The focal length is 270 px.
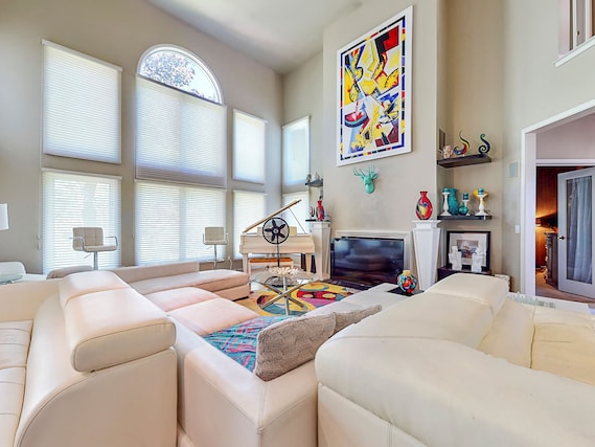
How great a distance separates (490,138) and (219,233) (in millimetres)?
4759

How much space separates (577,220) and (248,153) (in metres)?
6.06

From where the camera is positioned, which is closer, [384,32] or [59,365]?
[59,365]

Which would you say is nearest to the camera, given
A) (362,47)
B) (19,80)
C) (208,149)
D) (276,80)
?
(19,80)

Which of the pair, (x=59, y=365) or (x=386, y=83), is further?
(x=386, y=83)

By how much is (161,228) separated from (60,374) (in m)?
4.36

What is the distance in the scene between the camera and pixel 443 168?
4.24 m

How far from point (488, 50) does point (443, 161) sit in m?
1.74

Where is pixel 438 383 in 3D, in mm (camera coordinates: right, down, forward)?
(310, 354, 619)

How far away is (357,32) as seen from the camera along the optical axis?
4.81 m

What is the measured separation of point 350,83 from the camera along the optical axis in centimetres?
490

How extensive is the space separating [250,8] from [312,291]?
4.90 meters

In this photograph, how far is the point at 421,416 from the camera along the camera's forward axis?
0.61 m

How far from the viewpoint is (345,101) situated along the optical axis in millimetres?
4998

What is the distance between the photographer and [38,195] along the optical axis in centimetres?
374

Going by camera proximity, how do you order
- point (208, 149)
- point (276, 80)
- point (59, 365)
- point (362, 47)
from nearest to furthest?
1. point (59, 365)
2. point (362, 47)
3. point (208, 149)
4. point (276, 80)

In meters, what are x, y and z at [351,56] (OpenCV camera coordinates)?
(0.94, -2.93, 4.86)

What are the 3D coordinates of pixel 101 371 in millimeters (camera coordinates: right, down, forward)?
(-709, 533, 970)

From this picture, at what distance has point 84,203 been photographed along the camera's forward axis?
412 centimetres

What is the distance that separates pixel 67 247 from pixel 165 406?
13.4ft

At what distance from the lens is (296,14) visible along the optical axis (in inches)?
193

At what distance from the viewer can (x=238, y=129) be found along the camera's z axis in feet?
20.3

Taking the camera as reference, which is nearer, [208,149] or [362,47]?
[362,47]
